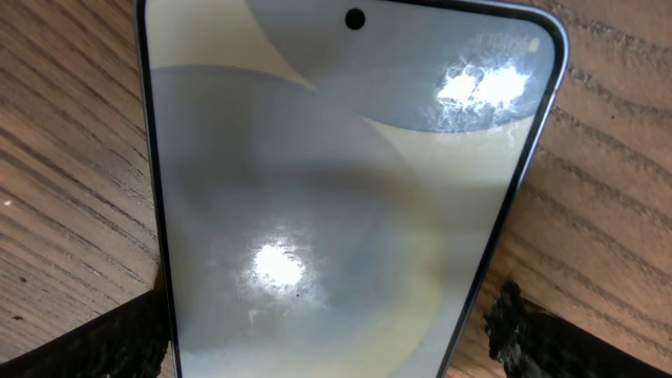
EE vertical move in image to aim at the phone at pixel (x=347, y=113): up
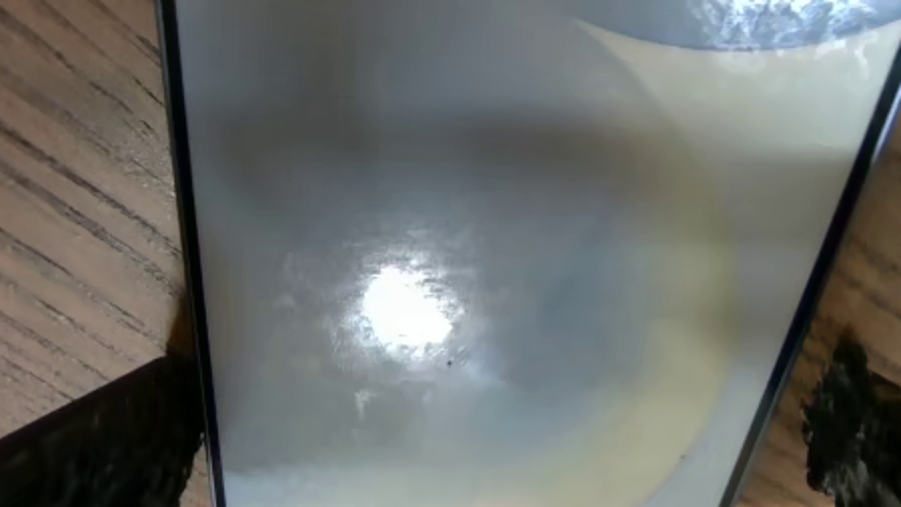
EE vertical move in image to aim at the phone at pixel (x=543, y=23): up
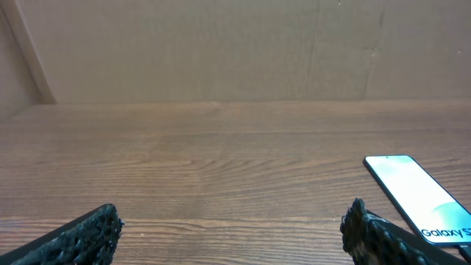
EE vertical move in image to aim at the phone: down
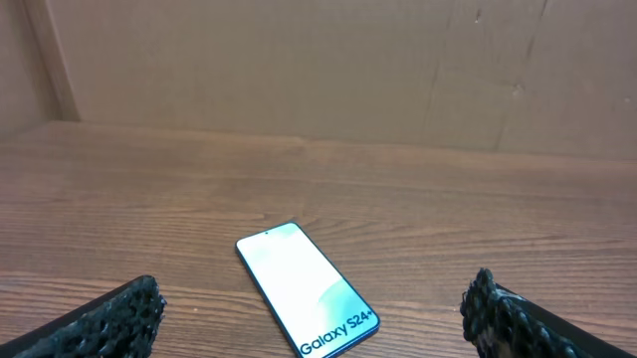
EE vertical move in image to aim at the phone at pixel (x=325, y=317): down
